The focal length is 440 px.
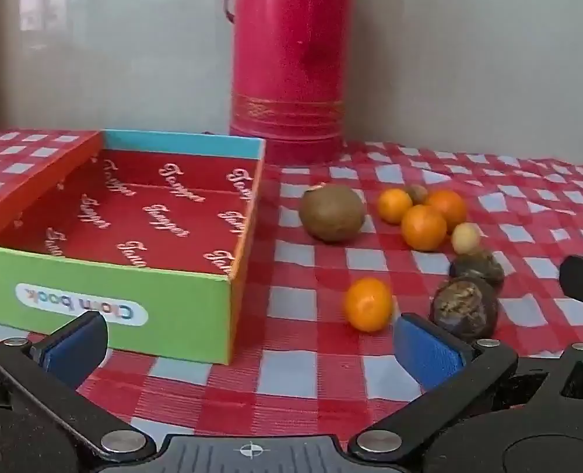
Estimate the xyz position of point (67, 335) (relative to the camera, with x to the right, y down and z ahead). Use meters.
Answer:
(-0.059, 0.027, 0.103)

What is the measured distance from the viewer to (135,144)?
402 mm

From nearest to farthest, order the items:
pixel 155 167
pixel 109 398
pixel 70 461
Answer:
pixel 70 461 → pixel 109 398 → pixel 155 167

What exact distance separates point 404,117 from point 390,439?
62.3 centimetres

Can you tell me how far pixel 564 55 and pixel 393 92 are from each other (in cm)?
31.8

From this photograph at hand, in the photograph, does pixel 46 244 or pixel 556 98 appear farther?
pixel 556 98

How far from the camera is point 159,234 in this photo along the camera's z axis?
1.101 ft

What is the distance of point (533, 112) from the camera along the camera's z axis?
2.025 ft

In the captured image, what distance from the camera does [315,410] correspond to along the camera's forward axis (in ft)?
0.66

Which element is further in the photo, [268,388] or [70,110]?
[70,110]

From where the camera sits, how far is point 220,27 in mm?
572

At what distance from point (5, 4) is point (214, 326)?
69.4 cm

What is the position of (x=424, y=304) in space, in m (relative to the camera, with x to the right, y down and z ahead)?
(0.092, 0.047, 0.288)

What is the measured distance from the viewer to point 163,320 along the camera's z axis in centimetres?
20.7

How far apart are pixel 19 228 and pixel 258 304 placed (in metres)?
0.18

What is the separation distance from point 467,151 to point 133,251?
547mm

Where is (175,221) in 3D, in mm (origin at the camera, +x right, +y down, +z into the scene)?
(-98, -13, 360)

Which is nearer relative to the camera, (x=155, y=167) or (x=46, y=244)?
(x=46, y=244)

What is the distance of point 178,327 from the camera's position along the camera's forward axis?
8.23 inches

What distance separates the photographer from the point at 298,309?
0.901 feet

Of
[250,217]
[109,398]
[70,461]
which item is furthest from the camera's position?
[250,217]

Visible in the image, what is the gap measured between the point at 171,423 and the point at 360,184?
1.154 ft

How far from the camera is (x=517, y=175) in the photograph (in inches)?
21.56
